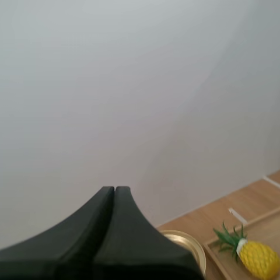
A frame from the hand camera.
Which of the spot at 33,33 and the spot at 258,134 is at the greater distance from the camera? Tell me briefly.
=> The spot at 258,134, by depth.
What's the camera's distance to the pineapple located at 258,259? Tell me briefly.
=> Somewhere near 411 millimetres.
Going by depth from the camera, is the spot at 154,42 the nearer one relative to the spot at 188,166?
=> yes
does the spot at 175,38 exceed 700 millimetres in distance from the camera
=> no
